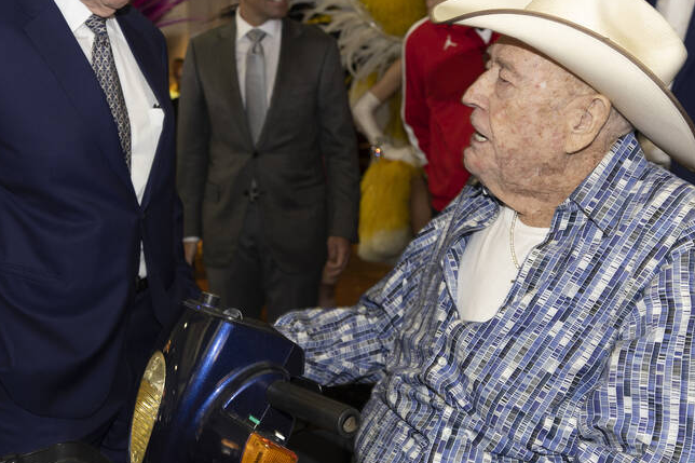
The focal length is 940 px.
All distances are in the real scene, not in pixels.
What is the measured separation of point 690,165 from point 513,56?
35cm

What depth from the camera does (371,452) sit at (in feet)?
5.38

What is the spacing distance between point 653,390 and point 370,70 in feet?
8.87

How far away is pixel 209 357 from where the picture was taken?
1207mm

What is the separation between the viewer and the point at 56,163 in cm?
173

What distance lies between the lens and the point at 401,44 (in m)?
3.73

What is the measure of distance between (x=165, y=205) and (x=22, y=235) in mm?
332

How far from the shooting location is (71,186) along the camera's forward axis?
1.75 meters

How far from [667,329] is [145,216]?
101 cm

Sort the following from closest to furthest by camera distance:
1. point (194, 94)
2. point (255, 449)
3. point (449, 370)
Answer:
point (255, 449) → point (449, 370) → point (194, 94)

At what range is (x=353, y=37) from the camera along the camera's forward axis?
3.79 m

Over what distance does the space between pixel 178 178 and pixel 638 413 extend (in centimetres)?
272

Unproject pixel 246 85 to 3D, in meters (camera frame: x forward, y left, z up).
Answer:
(3.64, 0.39, 0.56)

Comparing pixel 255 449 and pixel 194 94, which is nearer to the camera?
pixel 255 449

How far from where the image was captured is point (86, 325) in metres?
1.77

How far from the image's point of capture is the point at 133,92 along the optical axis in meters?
1.95

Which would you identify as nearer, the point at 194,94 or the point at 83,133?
the point at 83,133

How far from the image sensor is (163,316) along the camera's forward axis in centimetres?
199

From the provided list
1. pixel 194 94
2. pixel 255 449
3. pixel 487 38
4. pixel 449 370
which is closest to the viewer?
pixel 255 449

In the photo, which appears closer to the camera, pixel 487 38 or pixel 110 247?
pixel 110 247

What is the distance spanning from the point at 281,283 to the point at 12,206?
198 cm

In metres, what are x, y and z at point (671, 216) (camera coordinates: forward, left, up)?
(1.47, -0.48, 0.02)

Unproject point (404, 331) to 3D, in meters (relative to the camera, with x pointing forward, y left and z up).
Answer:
(1.76, -0.10, -0.19)
